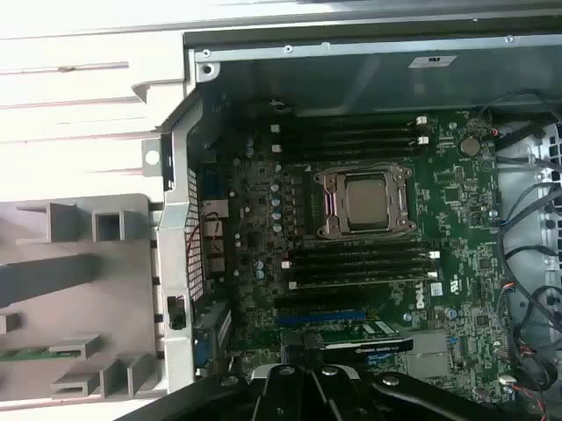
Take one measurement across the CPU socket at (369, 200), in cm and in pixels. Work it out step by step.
Real size ≈ 8.3 cm
Endpoints: (325, 203), (406, 199)
Size in the image = √((406 − 325)² + (203 − 199)²) = 81 px
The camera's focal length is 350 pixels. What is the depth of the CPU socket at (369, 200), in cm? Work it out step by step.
Depth = focal length × real size / size in the image = 350 × 8.3 / 81 = 35.9 cm
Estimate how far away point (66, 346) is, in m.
0.337
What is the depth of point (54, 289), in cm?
30.4
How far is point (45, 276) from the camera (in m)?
0.289
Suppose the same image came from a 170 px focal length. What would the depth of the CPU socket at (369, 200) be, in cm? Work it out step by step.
Depth = focal length × real size / size in the image = 170 × 8.3 / 81 = 17.4 cm
